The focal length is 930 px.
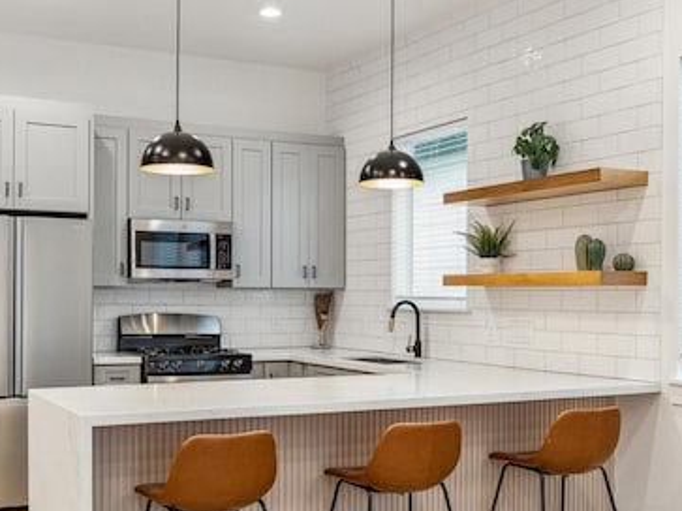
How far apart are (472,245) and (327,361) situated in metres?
1.10

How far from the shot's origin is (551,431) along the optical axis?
12.0 ft

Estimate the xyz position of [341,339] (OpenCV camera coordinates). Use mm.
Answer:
(-2, 597, 6608)

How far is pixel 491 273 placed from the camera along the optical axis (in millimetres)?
5046

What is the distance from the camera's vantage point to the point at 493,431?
13.4ft

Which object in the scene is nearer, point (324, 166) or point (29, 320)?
point (29, 320)

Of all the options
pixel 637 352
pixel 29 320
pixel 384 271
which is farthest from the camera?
pixel 384 271

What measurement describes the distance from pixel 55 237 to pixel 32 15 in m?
1.32

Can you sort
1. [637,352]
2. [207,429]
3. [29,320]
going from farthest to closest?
[29,320], [637,352], [207,429]

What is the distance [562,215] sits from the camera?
15.3 ft

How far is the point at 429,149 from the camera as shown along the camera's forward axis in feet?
19.2

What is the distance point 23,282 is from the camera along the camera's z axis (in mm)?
5189

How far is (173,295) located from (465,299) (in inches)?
80.0

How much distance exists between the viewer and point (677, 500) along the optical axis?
4078 millimetres

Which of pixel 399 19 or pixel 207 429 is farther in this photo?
pixel 399 19

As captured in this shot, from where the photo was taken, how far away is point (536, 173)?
463 cm

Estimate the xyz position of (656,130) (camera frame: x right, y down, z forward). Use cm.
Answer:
(138, -54, 421)

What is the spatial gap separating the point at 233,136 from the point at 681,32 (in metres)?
3.02

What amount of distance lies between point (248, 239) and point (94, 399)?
10.1 ft

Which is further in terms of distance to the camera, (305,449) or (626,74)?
(626,74)

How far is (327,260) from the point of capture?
21.4 feet

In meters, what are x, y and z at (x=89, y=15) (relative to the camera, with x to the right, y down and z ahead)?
(-1.48, -1.41, 5.48)

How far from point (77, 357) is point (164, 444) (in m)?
2.18
